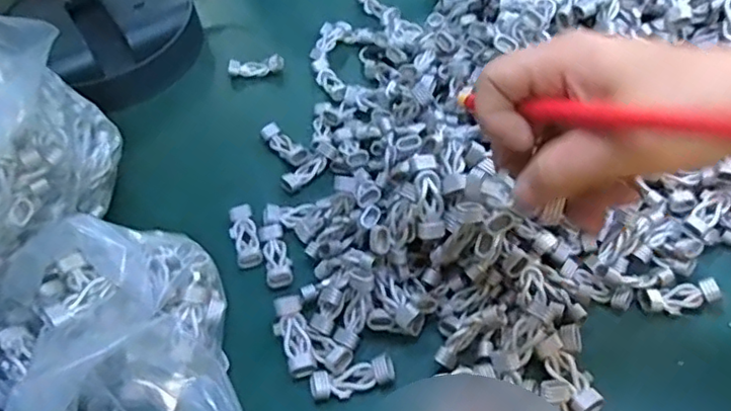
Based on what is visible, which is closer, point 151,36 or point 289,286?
point 289,286

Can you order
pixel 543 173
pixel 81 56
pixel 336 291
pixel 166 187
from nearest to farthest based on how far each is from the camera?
pixel 543 173 → pixel 336 291 → pixel 166 187 → pixel 81 56

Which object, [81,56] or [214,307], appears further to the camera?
[81,56]

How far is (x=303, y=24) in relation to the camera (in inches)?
22.62

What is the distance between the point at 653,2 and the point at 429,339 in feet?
0.810

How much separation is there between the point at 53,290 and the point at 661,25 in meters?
0.379

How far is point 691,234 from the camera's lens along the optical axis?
0.352 metres

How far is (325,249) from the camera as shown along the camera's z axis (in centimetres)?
37.1

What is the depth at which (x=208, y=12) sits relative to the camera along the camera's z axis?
0.559 meters

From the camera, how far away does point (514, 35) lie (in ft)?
1.212

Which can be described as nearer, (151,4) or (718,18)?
(718,18)

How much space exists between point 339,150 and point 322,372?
16.2 centimetres

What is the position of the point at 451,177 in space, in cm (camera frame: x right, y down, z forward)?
(4.8, -1.5, 33.6)

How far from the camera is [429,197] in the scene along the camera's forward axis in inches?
13.09

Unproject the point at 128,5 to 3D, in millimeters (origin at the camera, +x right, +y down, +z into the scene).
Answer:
(-199, -168, 523)

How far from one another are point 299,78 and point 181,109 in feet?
0.316

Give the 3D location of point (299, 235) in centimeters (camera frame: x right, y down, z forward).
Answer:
(-4.3, 2.0, 39.5)

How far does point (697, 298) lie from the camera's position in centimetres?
33.8

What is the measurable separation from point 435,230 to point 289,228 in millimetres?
111

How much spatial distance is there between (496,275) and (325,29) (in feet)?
0.909

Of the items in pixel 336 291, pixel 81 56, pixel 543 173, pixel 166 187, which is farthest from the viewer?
pixel 81 56

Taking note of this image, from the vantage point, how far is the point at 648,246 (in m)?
0.350

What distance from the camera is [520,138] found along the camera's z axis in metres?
0.258
